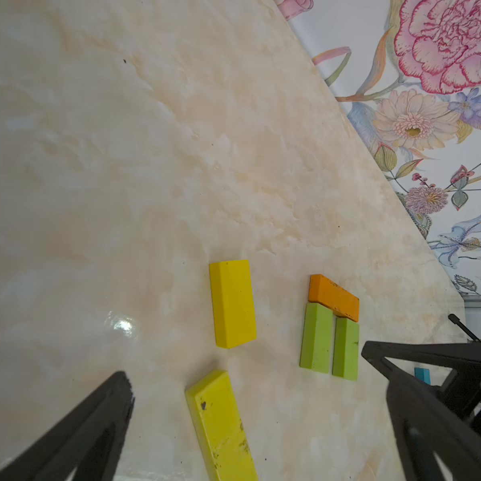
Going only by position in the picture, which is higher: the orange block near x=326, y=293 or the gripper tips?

the orange block near x=326, y=293

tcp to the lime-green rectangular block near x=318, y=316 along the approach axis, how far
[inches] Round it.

6

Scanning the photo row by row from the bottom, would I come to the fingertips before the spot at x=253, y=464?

no

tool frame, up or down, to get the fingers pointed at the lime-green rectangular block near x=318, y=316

down

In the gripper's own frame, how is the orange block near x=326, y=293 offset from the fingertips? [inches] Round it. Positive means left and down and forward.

[-3, 4, 7]

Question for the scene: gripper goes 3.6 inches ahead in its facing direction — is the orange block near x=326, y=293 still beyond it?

yes

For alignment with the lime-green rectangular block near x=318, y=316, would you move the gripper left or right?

right

